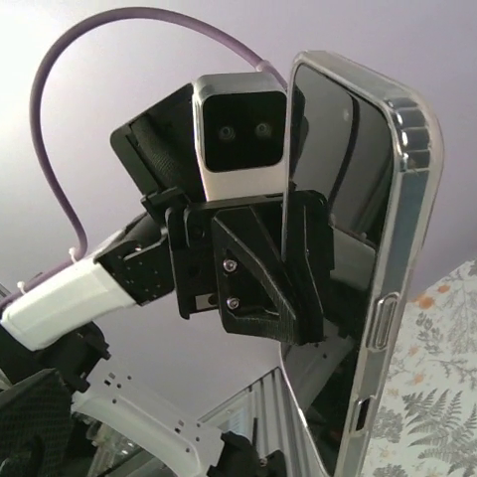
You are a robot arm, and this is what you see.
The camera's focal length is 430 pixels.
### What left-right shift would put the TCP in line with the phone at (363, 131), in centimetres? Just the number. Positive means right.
2

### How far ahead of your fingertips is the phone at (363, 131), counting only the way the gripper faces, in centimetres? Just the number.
3

